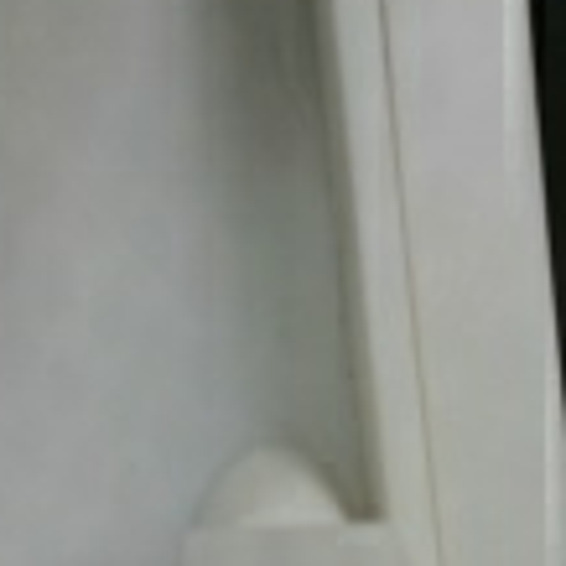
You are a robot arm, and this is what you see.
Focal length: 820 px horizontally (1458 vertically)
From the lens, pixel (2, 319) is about 0.14 m away.
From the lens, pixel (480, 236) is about 0.12 m away.
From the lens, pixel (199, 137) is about 0.14 m away.
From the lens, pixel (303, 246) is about 0.15 m away.
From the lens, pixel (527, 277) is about 0.12 m away.
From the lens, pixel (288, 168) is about 0.15 m away.
